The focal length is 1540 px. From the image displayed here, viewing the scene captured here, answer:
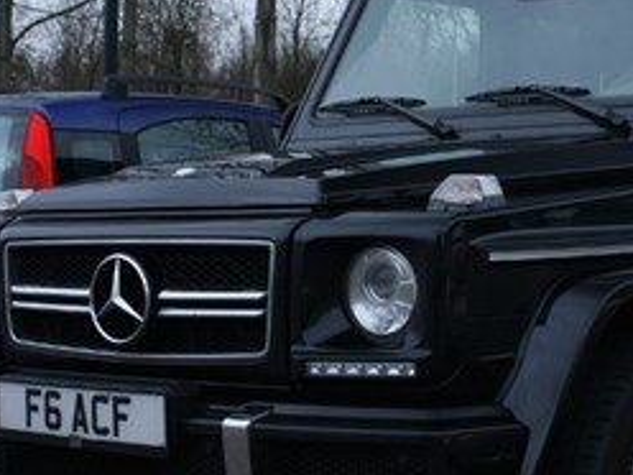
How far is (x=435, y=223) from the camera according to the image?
11.2 feet

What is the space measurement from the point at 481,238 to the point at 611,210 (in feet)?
1.82

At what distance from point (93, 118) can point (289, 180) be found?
126 inches

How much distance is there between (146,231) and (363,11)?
2.01m

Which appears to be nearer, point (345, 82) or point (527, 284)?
point (527, 284)

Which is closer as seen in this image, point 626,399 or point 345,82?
point 626,399

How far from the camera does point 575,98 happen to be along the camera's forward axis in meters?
4.68

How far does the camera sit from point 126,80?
6.95m

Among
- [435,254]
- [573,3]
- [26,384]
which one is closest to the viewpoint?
[435,254]

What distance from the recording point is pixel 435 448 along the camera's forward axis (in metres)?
3.30

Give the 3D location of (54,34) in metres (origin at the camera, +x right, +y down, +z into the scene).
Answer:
(-5.28, -4.11, 31.71)

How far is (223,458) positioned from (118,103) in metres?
3.69

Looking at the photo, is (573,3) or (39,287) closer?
(39,287)

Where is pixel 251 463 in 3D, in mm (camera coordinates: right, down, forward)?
(-145, 507, 3471)

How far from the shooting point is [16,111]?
22.0ft

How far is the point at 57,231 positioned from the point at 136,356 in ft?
1.53

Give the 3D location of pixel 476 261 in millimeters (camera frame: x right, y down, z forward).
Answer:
(357, 54, 3434)

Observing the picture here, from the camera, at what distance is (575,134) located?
448 cm

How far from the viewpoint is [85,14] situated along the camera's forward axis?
27103 millimetres

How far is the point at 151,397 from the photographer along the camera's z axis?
367cm

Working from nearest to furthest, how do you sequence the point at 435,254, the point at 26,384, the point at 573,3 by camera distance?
the point at 435,254 < the point at 26,384 < the point at 573,3

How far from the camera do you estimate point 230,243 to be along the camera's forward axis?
366 centimetres

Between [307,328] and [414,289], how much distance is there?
28cm
